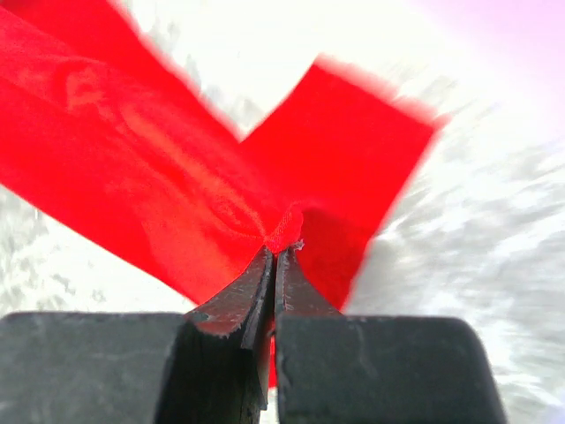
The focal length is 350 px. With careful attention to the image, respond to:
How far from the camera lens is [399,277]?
0.39 m

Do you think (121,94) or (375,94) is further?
(375,94)

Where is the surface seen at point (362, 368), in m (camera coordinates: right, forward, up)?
(0.006, 0.031, -0.014)

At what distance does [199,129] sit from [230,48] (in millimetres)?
113

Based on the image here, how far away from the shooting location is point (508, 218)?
38.6cm

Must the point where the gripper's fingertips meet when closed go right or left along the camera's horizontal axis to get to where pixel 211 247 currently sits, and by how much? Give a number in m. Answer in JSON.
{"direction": "left", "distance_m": 0.076}

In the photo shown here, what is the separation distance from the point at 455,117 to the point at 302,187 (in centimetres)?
19.4

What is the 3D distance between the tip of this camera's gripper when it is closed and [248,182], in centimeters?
22.9

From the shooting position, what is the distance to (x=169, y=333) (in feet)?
0.11

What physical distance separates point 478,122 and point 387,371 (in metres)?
0.43

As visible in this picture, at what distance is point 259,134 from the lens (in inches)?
16.08

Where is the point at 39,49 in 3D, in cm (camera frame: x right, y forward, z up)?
(-28.6, 39.2, 18.4)

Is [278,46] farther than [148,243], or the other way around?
[278,46]

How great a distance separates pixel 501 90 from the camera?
38.6 cm

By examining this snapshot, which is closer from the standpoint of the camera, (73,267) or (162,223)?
(162,223)

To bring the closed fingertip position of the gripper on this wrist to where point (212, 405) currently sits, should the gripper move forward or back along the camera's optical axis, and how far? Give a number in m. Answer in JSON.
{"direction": "back", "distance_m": 0.102}

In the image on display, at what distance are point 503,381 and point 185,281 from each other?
368mm

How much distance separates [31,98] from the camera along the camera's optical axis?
373 millimetres

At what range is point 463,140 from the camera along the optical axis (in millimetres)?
394

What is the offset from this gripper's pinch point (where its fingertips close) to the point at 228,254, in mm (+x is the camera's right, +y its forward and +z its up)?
(-57, 205, -27)

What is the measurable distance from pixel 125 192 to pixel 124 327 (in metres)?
0.38

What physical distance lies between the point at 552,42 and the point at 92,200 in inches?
21.35

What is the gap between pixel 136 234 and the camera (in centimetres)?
37.9

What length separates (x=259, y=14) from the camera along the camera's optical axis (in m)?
0.42

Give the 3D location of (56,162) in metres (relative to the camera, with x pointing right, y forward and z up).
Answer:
(-0.254, 0.374, 0.052)
